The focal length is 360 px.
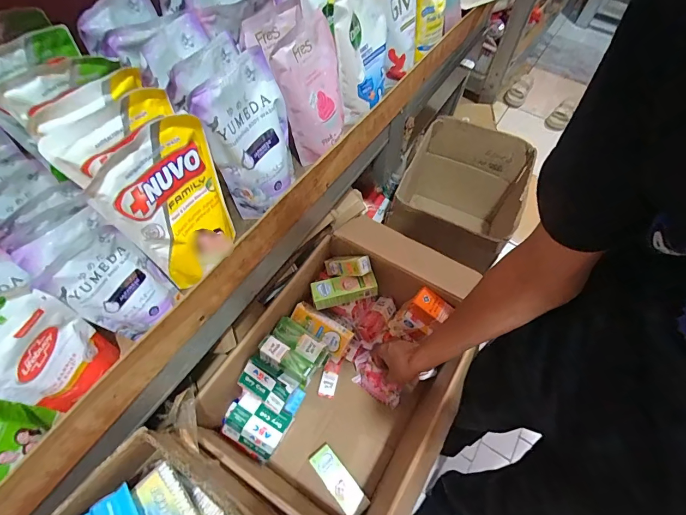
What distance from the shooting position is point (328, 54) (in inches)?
20.98

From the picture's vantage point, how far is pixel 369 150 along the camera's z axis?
686mm

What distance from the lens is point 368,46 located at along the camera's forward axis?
0.581m

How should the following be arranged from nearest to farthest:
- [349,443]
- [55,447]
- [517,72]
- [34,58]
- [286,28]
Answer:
[55,447], [34,58], [286,28], [349,443], [517,72]

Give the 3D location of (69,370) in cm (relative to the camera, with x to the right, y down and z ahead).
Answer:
(-26.9, 11.1, 35.8)

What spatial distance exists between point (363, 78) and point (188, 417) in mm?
564

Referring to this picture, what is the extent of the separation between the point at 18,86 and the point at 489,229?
45.96 inches

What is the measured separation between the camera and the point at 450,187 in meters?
1.238

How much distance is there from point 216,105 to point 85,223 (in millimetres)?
182

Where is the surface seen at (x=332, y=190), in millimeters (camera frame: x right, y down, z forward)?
(-17, -115, 626)

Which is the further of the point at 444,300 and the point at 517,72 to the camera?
the point at 517,72

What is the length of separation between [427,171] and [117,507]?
1.139 metres

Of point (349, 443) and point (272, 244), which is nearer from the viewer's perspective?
point (272, 244)

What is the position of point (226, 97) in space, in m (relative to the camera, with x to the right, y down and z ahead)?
(-0.131, -0.179, 0.408)

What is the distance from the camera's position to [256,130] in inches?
18.09

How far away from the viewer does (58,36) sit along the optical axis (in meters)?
0.442

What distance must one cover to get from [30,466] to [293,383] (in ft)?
1.075

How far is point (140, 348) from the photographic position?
1.346 feet

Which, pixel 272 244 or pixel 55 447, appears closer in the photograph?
pixel 55 447

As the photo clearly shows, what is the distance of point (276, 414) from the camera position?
0.601 meters

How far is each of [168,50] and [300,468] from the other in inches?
27.06

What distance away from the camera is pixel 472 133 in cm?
101.5

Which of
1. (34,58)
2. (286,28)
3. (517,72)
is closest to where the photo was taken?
(34,58)
